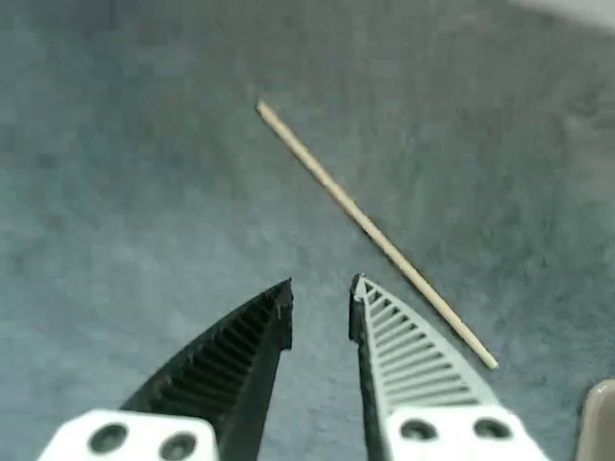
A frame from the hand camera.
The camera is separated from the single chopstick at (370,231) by two hundred thirty-seven millimetres.
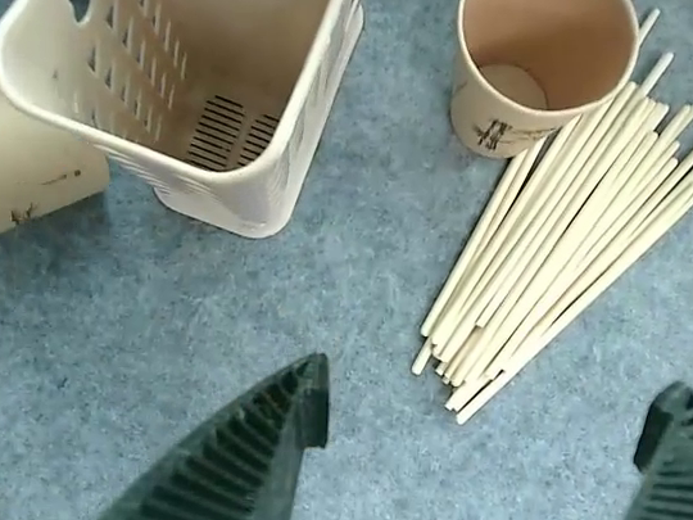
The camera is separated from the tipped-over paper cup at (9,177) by two hundred forty-two millimetres.
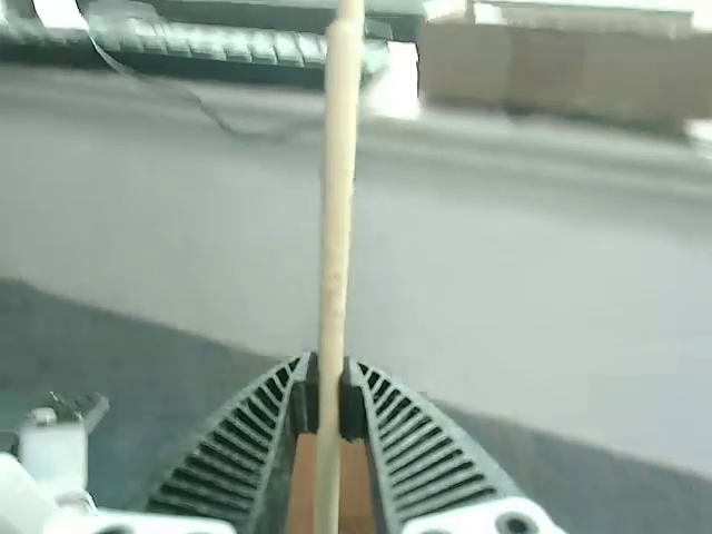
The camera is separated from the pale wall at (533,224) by three hundred seventy-five millimetres.
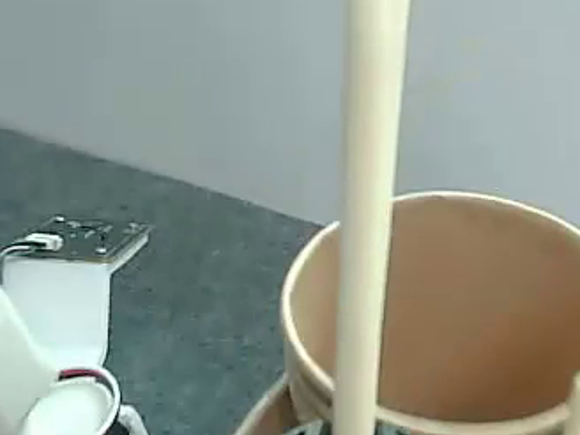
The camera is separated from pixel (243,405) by three hundred seventy-seven millimetres.
